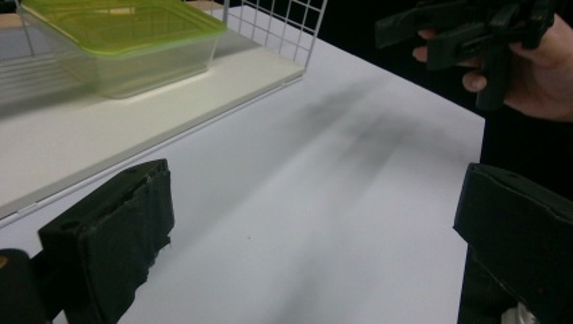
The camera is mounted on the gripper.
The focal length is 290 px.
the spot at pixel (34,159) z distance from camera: 7.5 inches
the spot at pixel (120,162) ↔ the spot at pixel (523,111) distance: 14.8 inches
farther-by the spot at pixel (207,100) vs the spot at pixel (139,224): 8.7 inches
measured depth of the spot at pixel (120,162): 8.6 inches
